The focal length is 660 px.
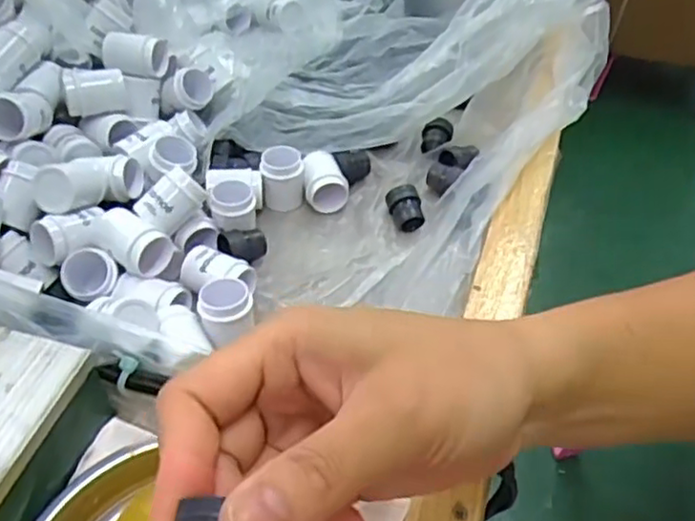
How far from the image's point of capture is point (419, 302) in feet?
1.14

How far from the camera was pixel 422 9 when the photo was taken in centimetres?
50.8

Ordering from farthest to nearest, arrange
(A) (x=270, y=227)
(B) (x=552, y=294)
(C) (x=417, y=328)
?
(B) (x=552, y=294) > (A) (x=270, y=227) > (C) (x=417, y=328)

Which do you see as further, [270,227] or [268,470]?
[270,227]

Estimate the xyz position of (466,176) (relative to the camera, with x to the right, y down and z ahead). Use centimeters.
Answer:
(6.8, -4.8, 37.6)

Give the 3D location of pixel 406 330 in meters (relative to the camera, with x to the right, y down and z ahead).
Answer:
(0.018, 0.021, 0.197)

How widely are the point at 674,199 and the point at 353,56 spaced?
1180 millimetres

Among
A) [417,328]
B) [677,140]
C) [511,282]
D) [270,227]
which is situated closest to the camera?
[417,328]

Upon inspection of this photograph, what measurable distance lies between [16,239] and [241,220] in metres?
0.12

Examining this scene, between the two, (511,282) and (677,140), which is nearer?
(511,282)

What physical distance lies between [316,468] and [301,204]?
0.27 meters

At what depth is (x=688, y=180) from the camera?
1.47 m

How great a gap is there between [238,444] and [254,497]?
43mm

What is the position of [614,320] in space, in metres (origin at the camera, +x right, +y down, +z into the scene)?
(0.101, 0.023, 0.248)

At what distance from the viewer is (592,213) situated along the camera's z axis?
4.399ft

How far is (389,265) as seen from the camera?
38.3 centimetres

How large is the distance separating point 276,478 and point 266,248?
24.0cm

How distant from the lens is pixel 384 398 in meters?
0.17

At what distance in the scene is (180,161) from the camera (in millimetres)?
376

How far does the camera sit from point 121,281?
1.101 ft

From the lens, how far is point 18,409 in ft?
0.84

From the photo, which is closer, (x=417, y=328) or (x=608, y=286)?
(x=417, y=328)

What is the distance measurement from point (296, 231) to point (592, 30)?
26.0 centimetres
